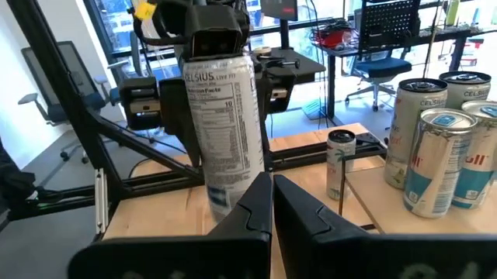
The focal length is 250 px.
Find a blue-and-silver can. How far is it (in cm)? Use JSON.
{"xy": [477, 177], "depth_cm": 30.6}
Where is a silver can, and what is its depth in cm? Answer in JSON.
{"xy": [446, 127], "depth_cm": 27.1}
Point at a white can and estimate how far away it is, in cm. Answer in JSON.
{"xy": [220, 80], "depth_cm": 18.6}
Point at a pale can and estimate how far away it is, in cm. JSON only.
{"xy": [468, 88], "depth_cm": 30.6}
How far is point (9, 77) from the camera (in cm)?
251.6
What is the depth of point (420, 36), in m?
2.16
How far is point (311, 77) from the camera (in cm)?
105.2
